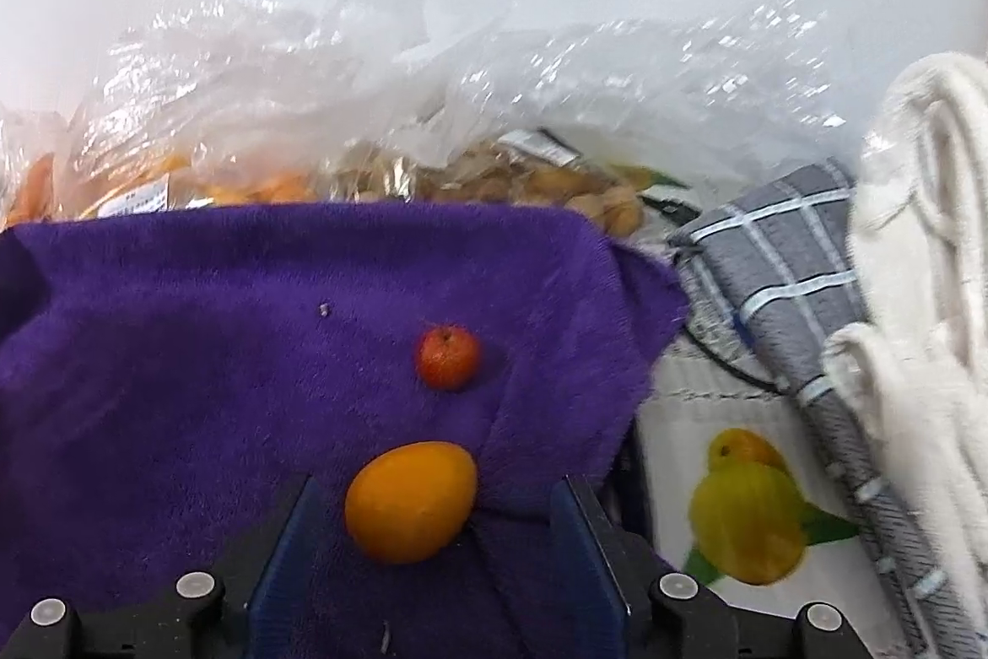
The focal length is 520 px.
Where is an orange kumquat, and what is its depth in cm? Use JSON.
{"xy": [413, 513], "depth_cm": 13.3}
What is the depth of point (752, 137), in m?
0.204
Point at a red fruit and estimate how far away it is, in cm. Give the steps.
Position in the image: (446, 355)
Edge pixels: (415, 358), (481, 358)
Apparent size = 481 - 415 = 66 px
Physical size ≈ 2.3 cm
Depth = focal length * physical size / apparent size = 520 * 2.3 / 66 = 18.1 cm
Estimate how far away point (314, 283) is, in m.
0.228
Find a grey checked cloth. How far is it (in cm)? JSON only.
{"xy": [793, 313], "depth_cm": 17.0}
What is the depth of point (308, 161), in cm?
24.2
